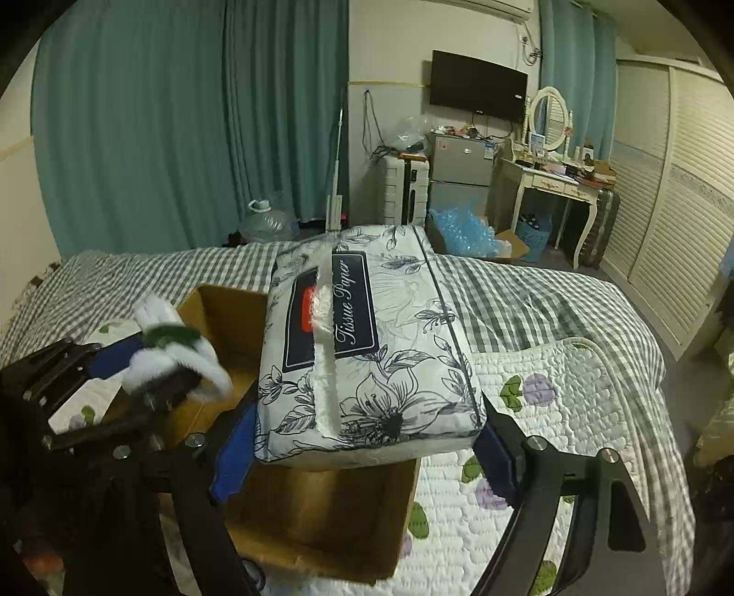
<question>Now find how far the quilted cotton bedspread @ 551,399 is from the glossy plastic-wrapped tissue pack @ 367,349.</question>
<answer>Around 0.3 meters, point to point.</answer>
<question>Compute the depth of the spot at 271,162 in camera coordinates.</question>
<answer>1.8 meters from the camera.</answer>
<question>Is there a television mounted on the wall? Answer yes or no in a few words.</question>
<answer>Yes, there is.</answer>
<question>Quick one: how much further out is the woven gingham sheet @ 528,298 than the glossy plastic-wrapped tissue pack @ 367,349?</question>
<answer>The woven gingham sheet @ 528,298 sits 0.3 meters further back.</answer>
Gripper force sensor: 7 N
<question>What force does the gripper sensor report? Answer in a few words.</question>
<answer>7 N</answer>
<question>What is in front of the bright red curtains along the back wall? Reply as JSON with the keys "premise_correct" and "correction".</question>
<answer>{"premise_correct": false, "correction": "The curtains are teal green, not bright red."}</answer>
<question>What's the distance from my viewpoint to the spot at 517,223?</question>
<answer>Looks like 1.7 meters.</answer>
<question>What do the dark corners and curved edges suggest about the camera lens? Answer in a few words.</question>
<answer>It is a wide-angle lens.</answer>
